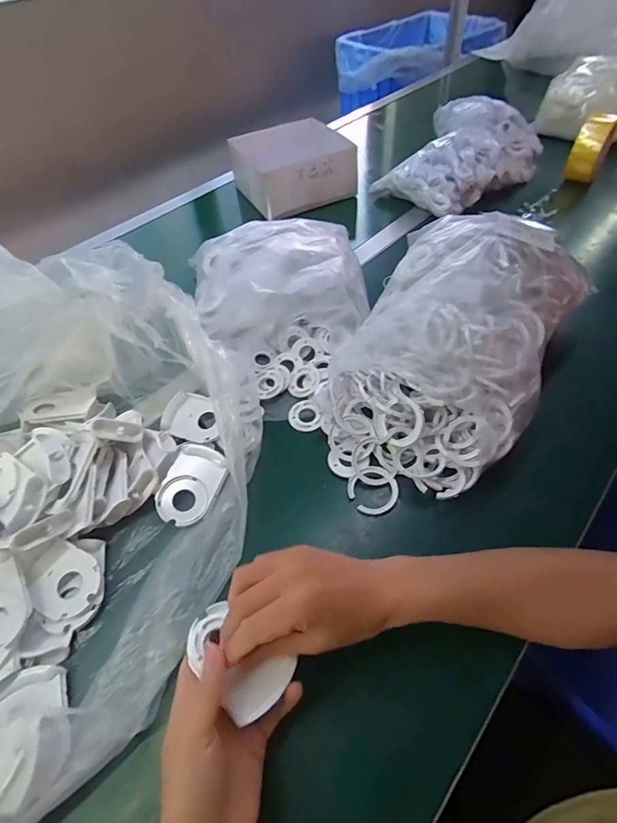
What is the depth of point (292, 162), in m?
0.841
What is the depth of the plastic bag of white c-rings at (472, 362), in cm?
49.1
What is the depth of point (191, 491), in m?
0.440
